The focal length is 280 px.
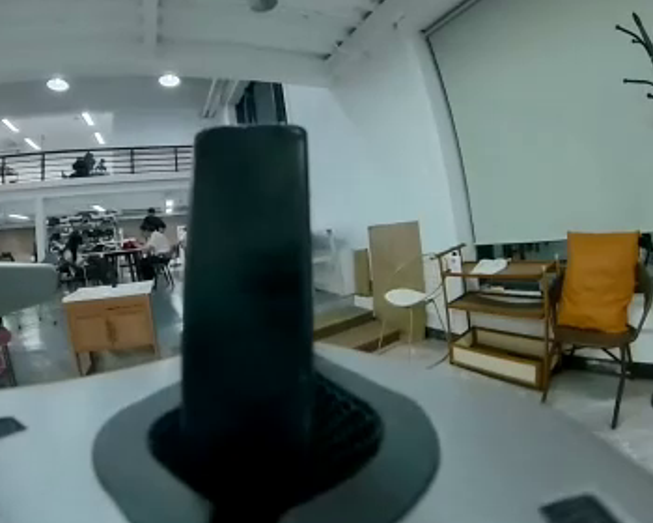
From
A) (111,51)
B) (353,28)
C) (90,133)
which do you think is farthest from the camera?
(90,133)

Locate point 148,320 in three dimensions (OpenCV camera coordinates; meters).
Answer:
(-1.203, 0.458, 1.734)

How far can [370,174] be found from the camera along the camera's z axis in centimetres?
272.8

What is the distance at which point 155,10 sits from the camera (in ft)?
3.98

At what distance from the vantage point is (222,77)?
223.8 centimetres

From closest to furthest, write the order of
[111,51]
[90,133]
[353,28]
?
[111,51], [353,28], [90,133]

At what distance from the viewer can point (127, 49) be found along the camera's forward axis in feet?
5.15

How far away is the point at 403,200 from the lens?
96.88 inches

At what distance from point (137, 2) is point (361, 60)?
84.82 inches

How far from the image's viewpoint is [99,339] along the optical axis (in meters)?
1.57

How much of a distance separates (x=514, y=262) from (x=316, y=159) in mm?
2566

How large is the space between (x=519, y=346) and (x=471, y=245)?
0.82 m

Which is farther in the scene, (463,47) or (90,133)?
(90,133)

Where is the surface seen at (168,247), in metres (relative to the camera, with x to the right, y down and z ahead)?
(-2.741, -0.160, 4.467)

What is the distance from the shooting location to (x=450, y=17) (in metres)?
1.73

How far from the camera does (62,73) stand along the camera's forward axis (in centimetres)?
138.7

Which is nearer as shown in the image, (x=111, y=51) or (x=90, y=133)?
(x=111, y=51)

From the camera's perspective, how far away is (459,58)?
6.006ft

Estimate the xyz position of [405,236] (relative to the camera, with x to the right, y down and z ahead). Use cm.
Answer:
(70.5, -20.9, 251.3)

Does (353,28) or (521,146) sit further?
(353,28)

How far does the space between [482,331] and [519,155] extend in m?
1.26

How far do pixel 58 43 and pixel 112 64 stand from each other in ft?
1.80

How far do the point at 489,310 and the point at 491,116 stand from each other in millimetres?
1347
